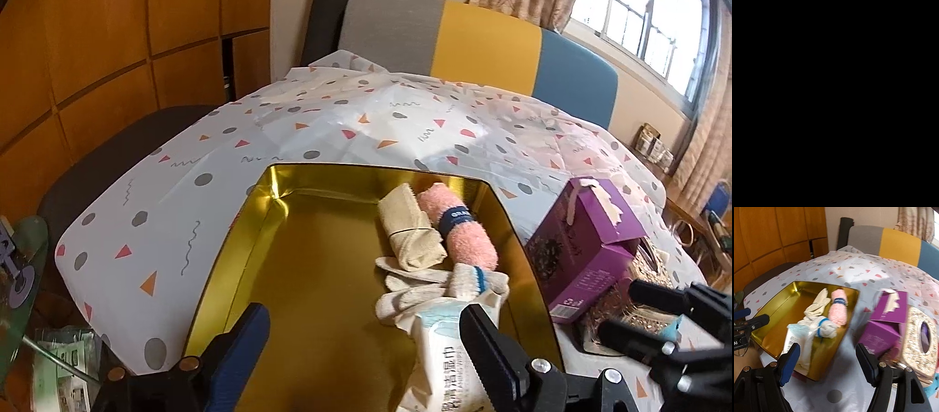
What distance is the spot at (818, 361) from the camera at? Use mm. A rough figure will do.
206
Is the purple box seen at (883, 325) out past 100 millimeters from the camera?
Yes.
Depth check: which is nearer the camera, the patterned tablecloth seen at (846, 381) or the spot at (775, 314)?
patterned tablecloth seen at (846, 381)
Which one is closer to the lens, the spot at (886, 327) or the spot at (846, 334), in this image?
spot at (886, 327)
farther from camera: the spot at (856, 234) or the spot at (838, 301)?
spot at (856, 234)
